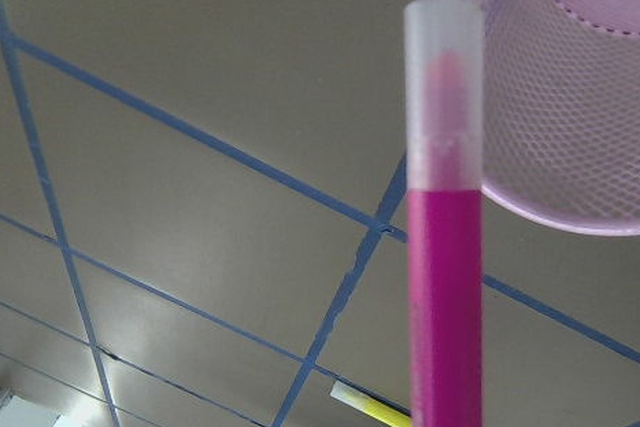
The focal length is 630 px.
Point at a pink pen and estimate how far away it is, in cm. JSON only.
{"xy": [444, 26], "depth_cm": 12.0}
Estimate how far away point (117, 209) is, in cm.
46.9
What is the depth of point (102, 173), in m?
0.436
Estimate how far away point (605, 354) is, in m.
0.410
